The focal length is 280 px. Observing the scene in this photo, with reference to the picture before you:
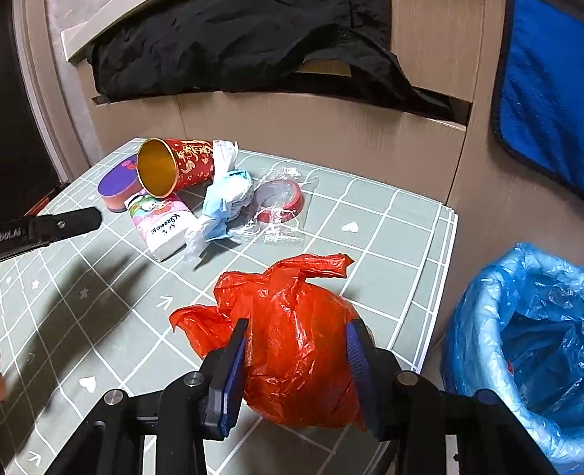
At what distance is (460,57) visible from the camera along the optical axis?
0.581 feet

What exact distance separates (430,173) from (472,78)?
0.12 m

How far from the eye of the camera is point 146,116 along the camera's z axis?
48.3cm

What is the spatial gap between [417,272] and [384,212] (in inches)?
2.95

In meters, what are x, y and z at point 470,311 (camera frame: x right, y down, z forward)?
(0.154, 0.062, 0.198)

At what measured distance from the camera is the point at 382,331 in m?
0.17

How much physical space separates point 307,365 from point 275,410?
23 mm

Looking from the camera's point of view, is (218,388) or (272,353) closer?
(218,388)

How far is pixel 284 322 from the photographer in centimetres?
10.4

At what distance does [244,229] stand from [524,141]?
0.28 meters

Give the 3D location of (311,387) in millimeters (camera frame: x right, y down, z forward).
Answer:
(7, 56, 94)

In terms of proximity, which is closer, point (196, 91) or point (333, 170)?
point (333, 170)

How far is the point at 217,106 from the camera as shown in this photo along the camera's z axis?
374 mm

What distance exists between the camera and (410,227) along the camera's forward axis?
0.777ft

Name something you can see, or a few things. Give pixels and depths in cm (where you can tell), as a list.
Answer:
- green gridded worktop (374,229): 24.1 cm
- red plastic bag (288,319): 10.5 cm
- gold-lined red cup (176,166)
- blue-lined bin (545,355)

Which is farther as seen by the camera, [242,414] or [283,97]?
[283,97]

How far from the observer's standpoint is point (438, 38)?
177mm

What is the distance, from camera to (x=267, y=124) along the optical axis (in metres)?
0.35
